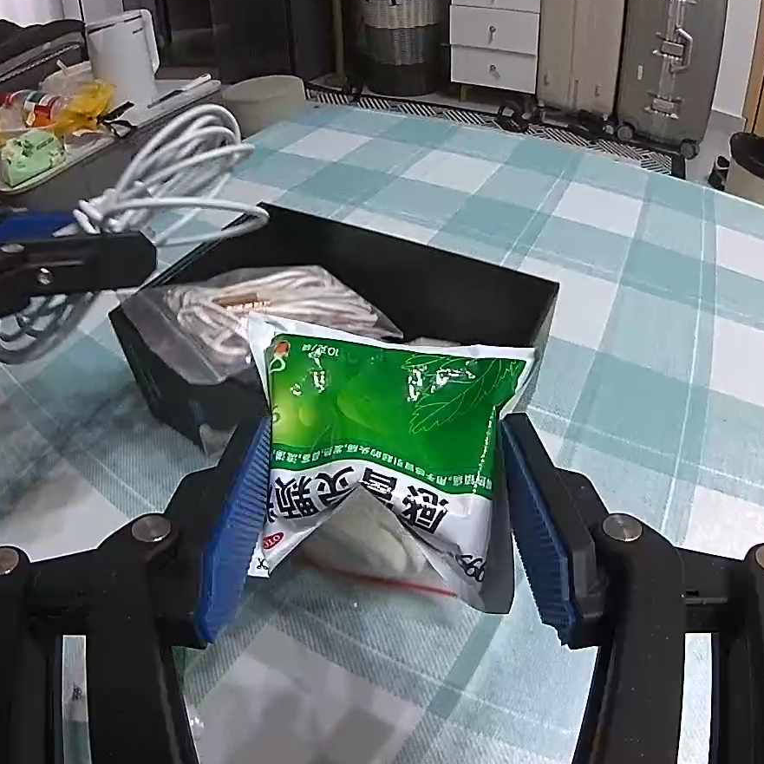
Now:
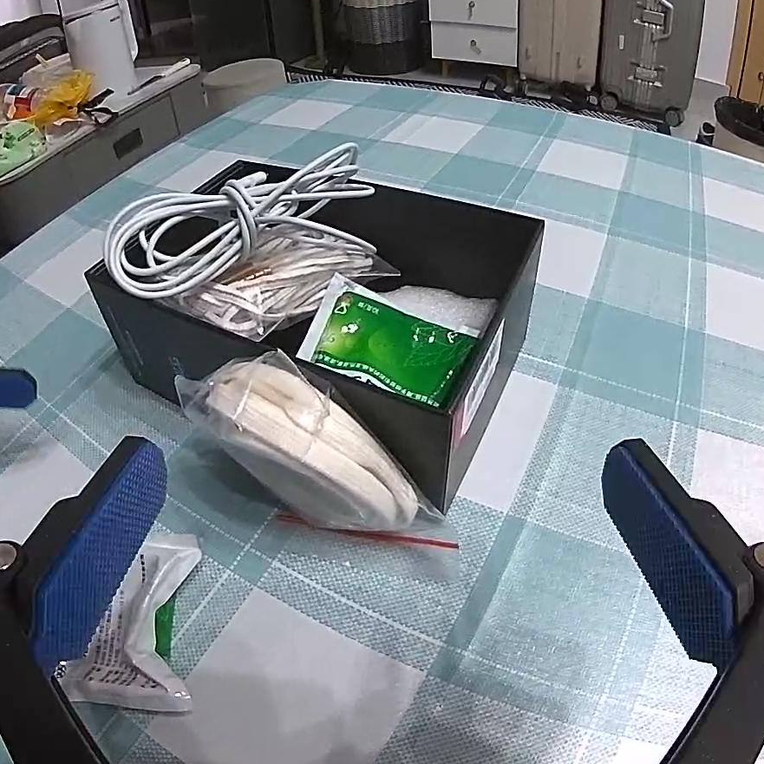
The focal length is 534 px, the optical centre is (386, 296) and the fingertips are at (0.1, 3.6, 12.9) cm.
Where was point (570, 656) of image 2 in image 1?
[559, 697]
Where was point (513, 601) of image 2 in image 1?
[511, 645]
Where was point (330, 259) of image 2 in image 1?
[335, 306]
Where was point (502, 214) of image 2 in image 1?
[518, 274]
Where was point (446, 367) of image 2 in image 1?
[453, 416]
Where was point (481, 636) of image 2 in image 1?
[479, 677]
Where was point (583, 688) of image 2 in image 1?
[570, 728]
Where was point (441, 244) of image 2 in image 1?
[453, 291]
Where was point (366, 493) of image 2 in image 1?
[375, 541]
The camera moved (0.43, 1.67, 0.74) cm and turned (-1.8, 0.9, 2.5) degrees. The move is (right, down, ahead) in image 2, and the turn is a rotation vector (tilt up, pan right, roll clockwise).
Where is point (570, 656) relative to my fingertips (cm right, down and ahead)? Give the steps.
Match in image 1: (559, 697)
Lens distortion: too large to triangulate
Depth ≈ 15.0 cm
Right of the camera ≈ 6.6 cm
Down from the camera ≈ 12.8 cm
Offset = (right, down, depth) - fingertips = (6.6, 12.8, 15.0) - (0.1, 3.6, 12.9) = (6.5, 9.2, 2.1) cm
Would closing now pinch that exact spot? no
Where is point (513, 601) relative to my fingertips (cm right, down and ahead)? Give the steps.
Match in image 1: (511, 645)
Lens distortion: too large to triangulate
Depth ≈ 17.0 cm
Right of the camera ≈ 4.7 cm
Down from the camera ≈ 11.3 cm
Offset = (right, down, depth) - fingertips = (4.7, 11.3, 17.0) - (0.1, 3.6, 12.9) = (4.6, 7.7, 4.1) cm
Would closing now pinch that exact spot? no
